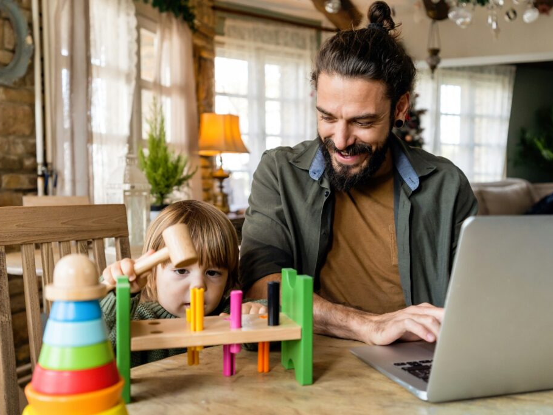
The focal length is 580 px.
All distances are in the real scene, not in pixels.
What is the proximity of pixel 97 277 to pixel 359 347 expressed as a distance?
1.92 feet

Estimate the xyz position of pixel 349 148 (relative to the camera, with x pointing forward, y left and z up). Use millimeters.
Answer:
(1462, -185, 149)

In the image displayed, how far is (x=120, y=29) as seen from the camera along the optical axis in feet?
12.5

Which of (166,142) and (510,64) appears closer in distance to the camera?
(166,142)

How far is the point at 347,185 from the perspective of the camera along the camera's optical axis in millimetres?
1488

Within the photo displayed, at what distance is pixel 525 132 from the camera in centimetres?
667

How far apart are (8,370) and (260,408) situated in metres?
0.63

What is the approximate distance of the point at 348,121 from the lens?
144cm

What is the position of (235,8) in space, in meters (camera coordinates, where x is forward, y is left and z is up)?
(5.71, 0.40, 1.97)

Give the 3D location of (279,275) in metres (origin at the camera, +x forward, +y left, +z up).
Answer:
(1.33, -0.01, -0.16)

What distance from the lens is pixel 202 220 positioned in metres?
1.28

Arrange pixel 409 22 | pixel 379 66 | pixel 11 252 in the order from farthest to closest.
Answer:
pixel 409 22
pixel 11 252
pixel 379 66

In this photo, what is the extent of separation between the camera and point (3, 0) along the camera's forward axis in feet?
8.99

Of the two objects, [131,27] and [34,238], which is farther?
[131,27]

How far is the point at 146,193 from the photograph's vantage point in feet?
8.55

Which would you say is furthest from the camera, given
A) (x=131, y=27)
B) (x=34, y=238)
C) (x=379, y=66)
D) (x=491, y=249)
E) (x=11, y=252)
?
(x=131, y=27)

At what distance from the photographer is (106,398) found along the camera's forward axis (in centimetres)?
53

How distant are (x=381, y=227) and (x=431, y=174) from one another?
0.20 metres

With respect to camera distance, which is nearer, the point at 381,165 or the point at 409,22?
the point at 381,165

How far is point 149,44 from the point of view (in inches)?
178

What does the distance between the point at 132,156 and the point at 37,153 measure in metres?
0.74

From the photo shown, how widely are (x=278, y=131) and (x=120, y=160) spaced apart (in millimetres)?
2655

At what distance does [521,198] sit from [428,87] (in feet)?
5.74
